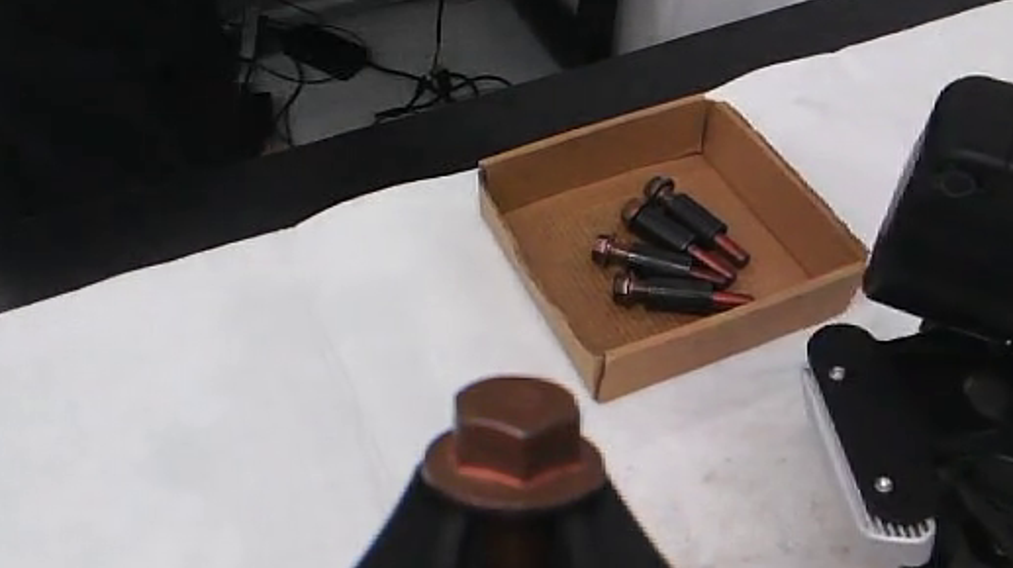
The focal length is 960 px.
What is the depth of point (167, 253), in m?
0.557
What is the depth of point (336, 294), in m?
0.534
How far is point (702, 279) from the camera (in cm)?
52.4
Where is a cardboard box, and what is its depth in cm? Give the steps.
Position in the image: (557, 192)
Edges: (528, 287), (806, 186)
Apparent span = sqrt((806 - 528)^2 + (287 - 186)^2) = 296 px
Actual span ≈ 16.5 cm
Distance from the camera = focal length * actual span / apparent span = 960 * 16.5 / 296 = 53.5 cm
